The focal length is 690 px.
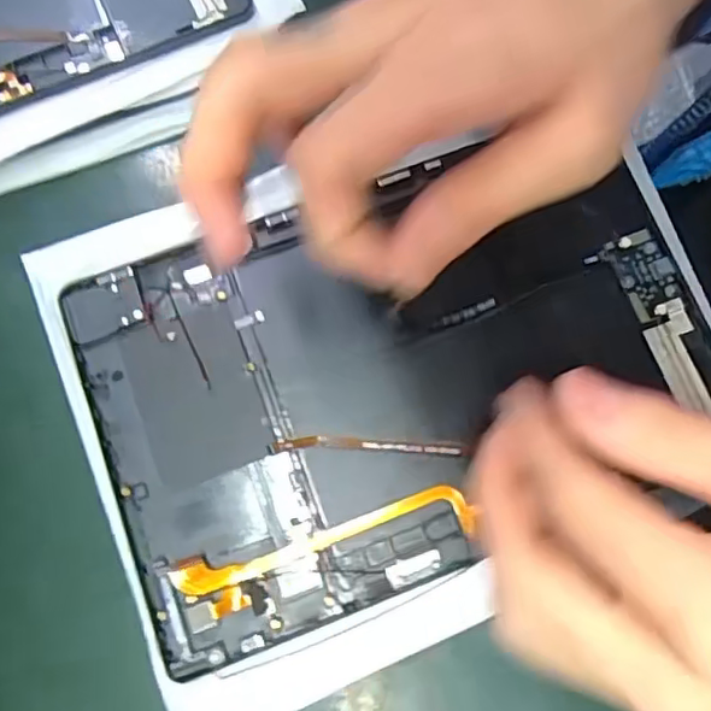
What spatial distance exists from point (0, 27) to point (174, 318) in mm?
143

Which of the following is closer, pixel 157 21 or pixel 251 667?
pixel 251 667

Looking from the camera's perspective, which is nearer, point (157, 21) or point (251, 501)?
point (251, 501)

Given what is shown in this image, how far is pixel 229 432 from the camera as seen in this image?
0.272 meters

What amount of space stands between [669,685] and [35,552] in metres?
0.226

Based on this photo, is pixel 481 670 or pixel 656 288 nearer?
pixel 481 670

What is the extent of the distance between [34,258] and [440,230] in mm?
182

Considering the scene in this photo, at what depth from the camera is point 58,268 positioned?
0.284 meters

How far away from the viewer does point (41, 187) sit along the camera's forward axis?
0.294 m

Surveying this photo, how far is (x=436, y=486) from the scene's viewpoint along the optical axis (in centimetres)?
26.4

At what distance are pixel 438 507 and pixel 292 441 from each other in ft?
0.200

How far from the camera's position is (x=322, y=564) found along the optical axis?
10.22 inches

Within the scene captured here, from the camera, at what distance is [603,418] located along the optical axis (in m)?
0.173

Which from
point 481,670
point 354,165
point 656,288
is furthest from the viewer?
point 656,288

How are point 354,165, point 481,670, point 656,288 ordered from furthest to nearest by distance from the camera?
point 656,288, point 481,670, point 354,165

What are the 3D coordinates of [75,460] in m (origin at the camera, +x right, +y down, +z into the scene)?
(-0.112, 0.042, 0.285)

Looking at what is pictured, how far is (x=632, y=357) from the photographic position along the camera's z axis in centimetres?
27.5

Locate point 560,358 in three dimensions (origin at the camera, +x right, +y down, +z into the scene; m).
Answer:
(0.084, 0.001, 0.280)

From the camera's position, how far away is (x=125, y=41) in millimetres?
292

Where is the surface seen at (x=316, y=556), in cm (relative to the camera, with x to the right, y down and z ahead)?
(-1.4, 7.4, 26.0)

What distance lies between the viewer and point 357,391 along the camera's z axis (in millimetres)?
276

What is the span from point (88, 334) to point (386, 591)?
0.495ft

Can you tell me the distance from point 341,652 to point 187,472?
8.7cm
